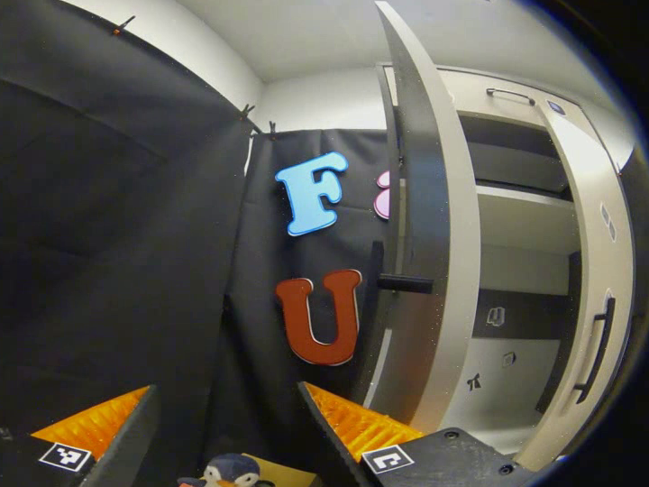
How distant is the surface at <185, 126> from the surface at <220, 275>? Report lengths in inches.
About 22.8 in, straight-line.
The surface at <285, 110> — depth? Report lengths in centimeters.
190.4 cm or so.
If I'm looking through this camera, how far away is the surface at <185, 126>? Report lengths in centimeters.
Its depth is about 78.1 cm.
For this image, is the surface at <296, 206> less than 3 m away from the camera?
Yes
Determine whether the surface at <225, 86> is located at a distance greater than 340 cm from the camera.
No
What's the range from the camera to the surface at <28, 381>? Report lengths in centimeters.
Roughly 29.1 cm.
